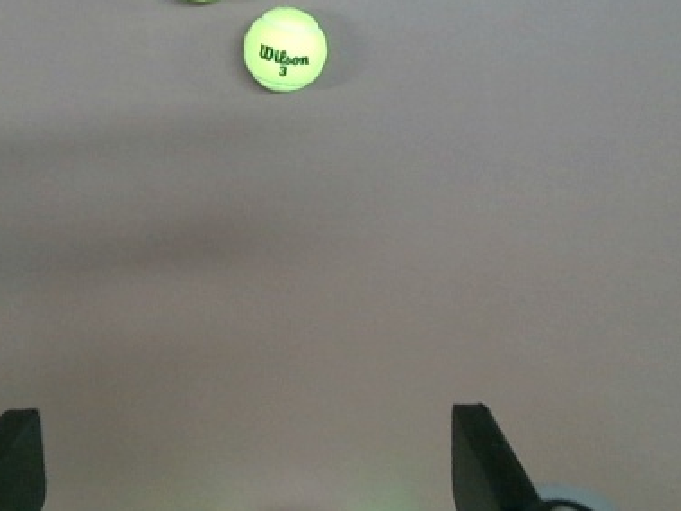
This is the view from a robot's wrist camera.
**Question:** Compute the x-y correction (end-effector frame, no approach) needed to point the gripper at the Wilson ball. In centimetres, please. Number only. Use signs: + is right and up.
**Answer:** [0.8, 10.5]

